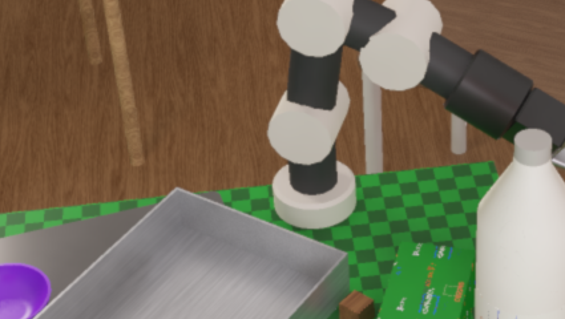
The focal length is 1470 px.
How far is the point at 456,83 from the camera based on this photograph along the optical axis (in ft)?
4.84

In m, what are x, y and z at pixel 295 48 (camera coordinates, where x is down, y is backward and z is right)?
(-0.110, -1.465, 0.013)

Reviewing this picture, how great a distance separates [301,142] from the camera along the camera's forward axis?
1538mm

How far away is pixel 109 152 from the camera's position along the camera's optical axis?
2920 mm

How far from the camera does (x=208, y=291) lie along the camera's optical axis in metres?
1.53

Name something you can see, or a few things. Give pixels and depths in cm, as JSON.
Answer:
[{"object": "cube", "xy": [356, 310], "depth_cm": 146.3}, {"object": "box", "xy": [424, 307], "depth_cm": 140.1}]

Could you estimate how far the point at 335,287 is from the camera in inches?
58.51

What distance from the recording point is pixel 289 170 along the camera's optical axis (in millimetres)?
1599

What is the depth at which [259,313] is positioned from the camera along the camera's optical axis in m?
1.50

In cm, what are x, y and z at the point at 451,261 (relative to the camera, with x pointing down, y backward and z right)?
(10.0, -145.0, 16.7)

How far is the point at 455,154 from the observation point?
9.313 ft
